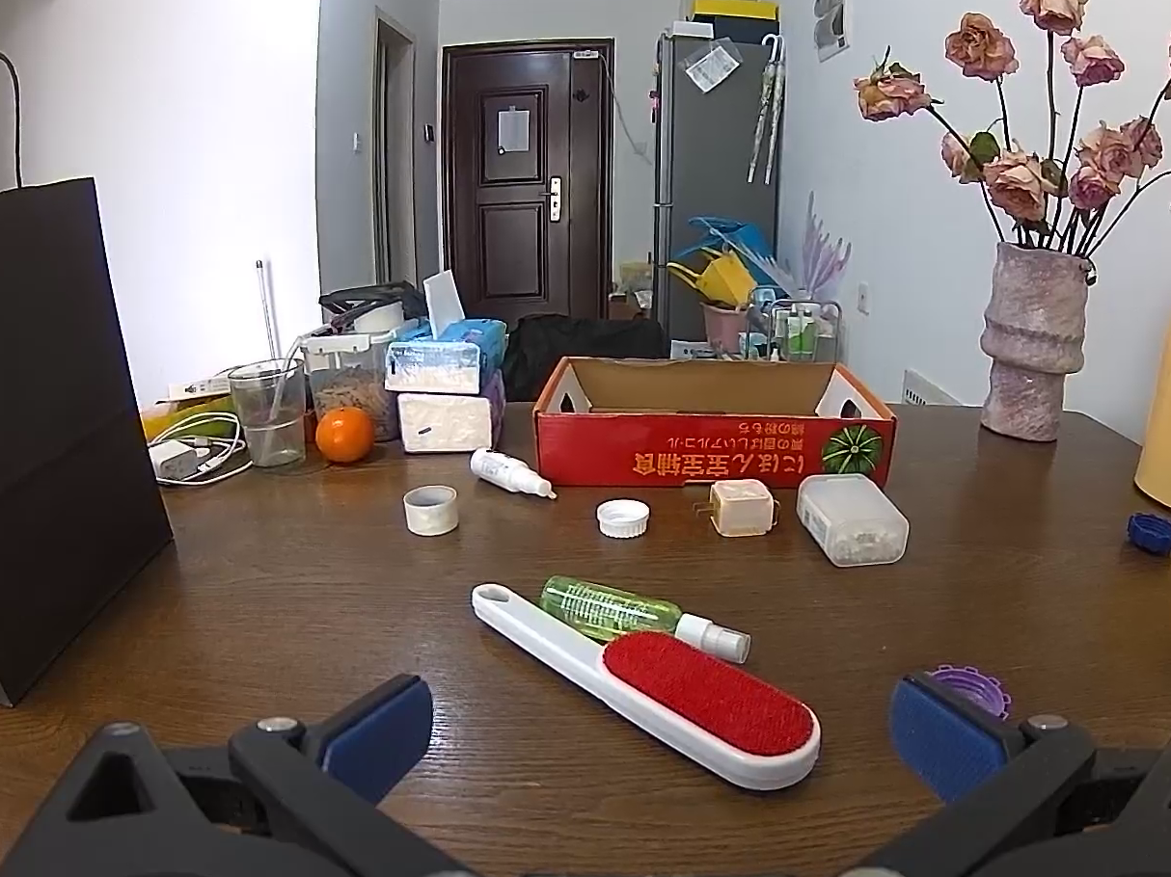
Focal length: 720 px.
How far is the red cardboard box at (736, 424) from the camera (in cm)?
66.2
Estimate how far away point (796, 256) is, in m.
2.893
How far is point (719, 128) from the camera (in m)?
3.025
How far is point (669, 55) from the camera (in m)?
2.855
